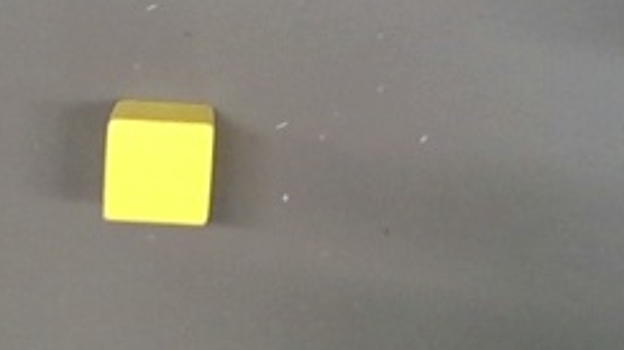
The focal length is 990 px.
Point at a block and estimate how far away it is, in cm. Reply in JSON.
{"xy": [159, 141], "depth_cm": 46.1}
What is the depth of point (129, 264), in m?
0.519
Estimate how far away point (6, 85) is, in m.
0.508
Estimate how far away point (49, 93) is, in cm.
50.8
